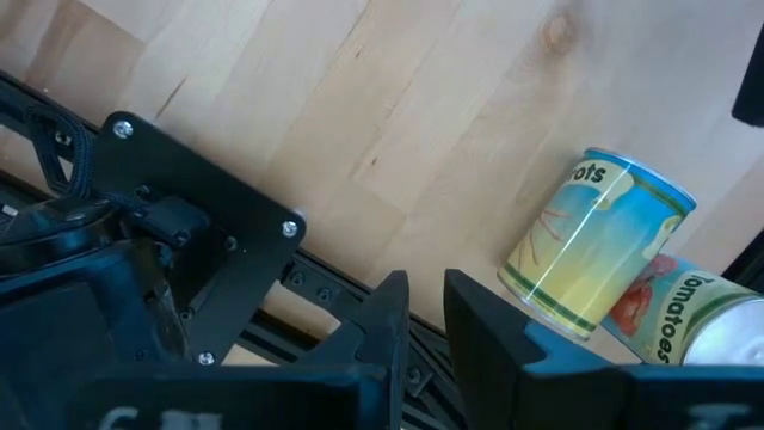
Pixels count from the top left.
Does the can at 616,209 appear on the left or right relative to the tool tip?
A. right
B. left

A

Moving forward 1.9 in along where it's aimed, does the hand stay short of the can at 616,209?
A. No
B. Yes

B

